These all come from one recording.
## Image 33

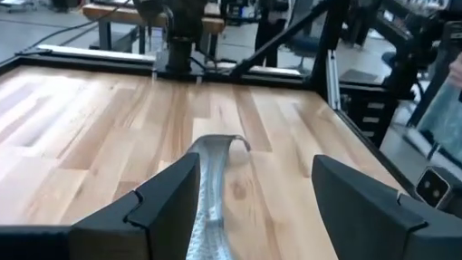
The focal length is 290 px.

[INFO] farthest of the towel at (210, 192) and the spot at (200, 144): the spot at (200, 144)
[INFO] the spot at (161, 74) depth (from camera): 72.7 cm
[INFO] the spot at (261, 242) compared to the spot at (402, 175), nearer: the spot at (261, 242)
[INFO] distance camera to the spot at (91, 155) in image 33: 43.2 cm
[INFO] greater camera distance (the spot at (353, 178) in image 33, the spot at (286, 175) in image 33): the spot at (286, 175) in image 33
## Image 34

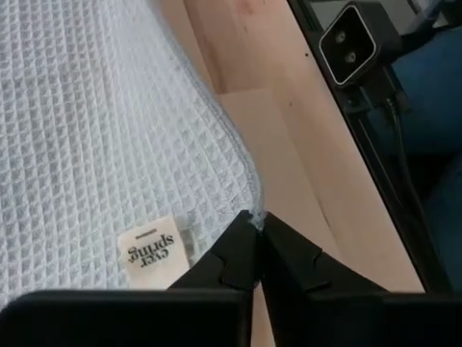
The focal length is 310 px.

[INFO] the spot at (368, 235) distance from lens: 22.8 cm
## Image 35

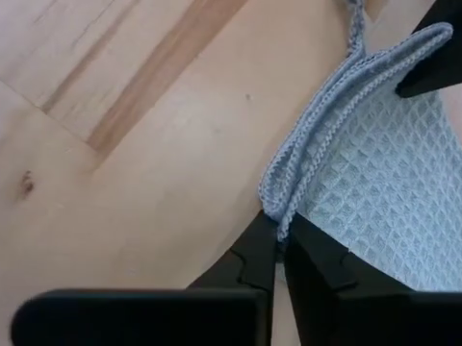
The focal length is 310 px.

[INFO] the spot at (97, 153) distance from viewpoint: 9.0 cm
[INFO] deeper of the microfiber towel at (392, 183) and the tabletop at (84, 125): the microfiber towel
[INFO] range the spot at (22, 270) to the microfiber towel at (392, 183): 13.4 cm
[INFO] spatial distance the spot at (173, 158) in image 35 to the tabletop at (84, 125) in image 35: 2.6 cm
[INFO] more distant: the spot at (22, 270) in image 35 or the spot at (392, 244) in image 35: the spot at (392, 244) in image 35
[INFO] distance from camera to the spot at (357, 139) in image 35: 12.0 cm
